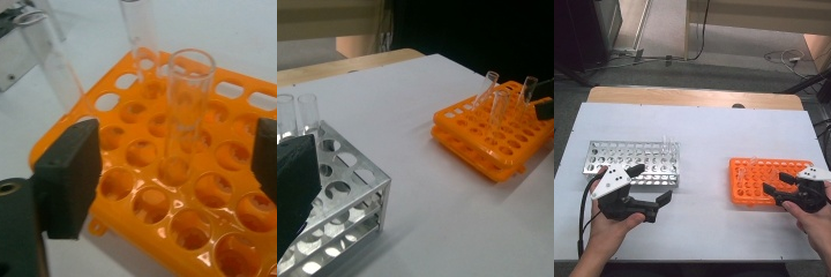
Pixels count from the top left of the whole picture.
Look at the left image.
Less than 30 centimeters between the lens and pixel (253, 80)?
yes
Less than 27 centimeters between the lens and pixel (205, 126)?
yes
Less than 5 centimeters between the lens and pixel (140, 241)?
no
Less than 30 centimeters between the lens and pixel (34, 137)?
yes
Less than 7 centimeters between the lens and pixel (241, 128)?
no
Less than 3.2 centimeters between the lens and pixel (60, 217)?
no
